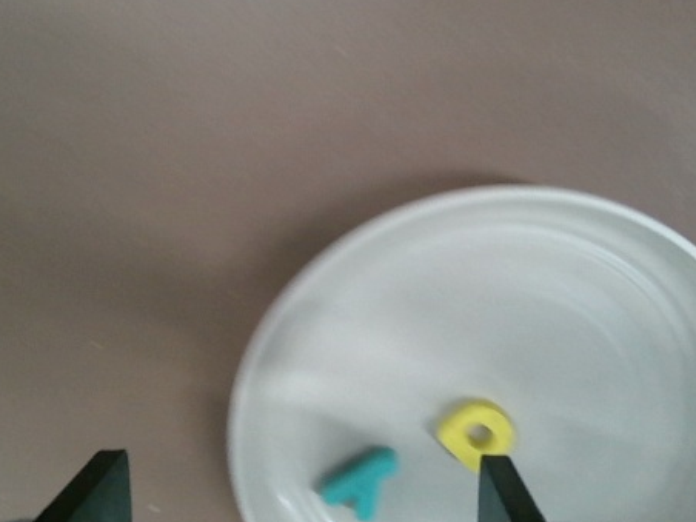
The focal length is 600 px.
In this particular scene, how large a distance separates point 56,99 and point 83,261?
0.061 metres

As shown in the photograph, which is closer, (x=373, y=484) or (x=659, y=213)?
(x=659, y=213)

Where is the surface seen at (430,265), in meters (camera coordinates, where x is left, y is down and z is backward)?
(-0.030, 0.002, -0.218)

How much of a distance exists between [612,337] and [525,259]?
1.81 inches

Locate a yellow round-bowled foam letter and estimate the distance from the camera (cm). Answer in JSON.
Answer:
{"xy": [473, 433], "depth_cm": 23.7}

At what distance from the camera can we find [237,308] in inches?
9.19

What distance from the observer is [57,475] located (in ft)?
0.839

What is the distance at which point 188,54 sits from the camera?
211 mm

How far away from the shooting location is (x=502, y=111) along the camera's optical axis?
0.693ft

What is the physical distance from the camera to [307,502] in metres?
0.241

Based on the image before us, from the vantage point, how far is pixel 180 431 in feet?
0.814

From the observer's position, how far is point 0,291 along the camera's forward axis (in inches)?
9.30

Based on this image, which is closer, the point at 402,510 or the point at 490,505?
the point at 490,505

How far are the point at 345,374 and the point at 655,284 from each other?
0.387 ft

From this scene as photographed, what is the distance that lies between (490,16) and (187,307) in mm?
155

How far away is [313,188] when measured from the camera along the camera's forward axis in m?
0.221

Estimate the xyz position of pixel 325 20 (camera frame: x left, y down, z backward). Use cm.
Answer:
(0.8, -8.4, -20.6)

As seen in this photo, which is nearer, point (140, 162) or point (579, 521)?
point (140, 162)
